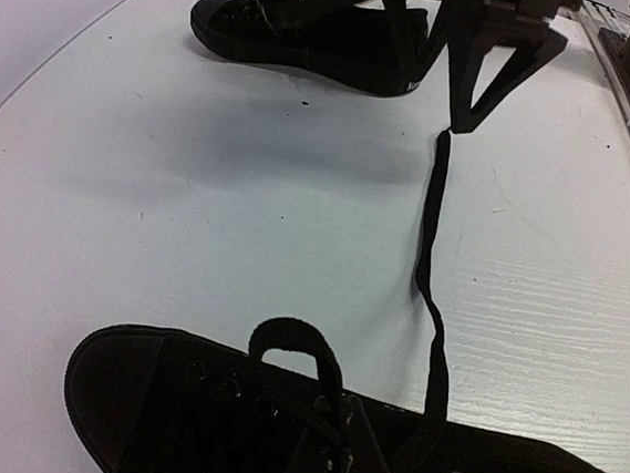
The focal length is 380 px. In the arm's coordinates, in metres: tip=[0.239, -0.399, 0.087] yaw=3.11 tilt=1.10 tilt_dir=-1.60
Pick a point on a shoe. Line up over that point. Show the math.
Shoe: at (175, 411)
Spot straight below the gripper: (341, 432)
Error right in the picture ≈ -0.064 m
Error up in the picture ≈ -0.001 m
Picture right, in the arm's axes = (cos(yaw), sin(yaw)) = (cos(3.11), sin(3.11)) = (-1.000, 0.032)
Picture up, in the arm's axes = (-sin(yaw), cos(yaw)) = (-0.032, -1.000)
Move = error right * picture right + error up * picture up = -0.064 * (-1.000, 0.032) + (-0.001) * (-0.032, -1.000) = (0.064, -0.001) m
New position = tip + move = (0.239, -0.399) + (0.064, -0.001) = (0.303, -0.400) m
Distance to move = sqrt(0.064^2 + (-0.001)^2) = 0.064 m
Lined up before the move (within 0.02 m)? 0.064 >= 0.02, so no
